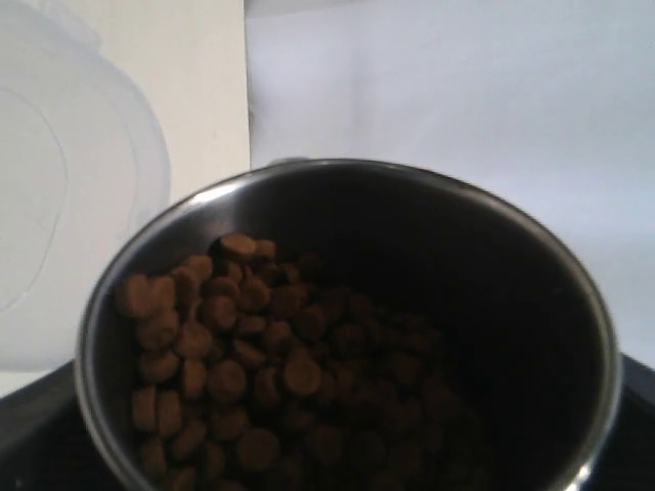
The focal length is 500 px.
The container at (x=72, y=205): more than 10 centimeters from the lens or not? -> Yep.
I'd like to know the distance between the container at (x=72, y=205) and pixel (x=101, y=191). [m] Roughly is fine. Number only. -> 0.02
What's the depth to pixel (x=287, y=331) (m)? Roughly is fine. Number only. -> 0.11
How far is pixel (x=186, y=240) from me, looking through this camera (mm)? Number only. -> 114
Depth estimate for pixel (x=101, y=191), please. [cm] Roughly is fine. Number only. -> 33
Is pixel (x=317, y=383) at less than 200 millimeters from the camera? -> Yep.
